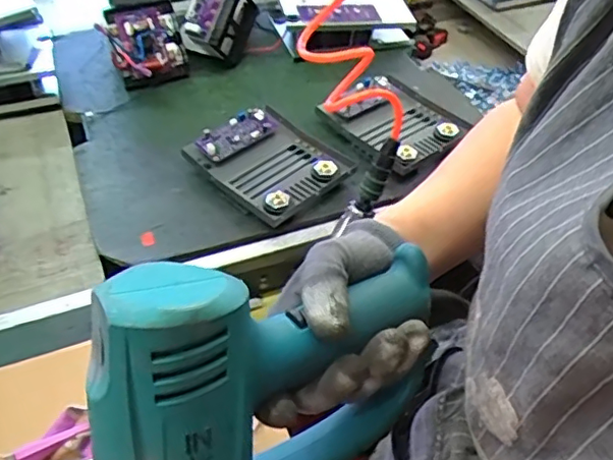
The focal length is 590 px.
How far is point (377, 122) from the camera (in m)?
0.85
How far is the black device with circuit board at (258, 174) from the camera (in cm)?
78.7
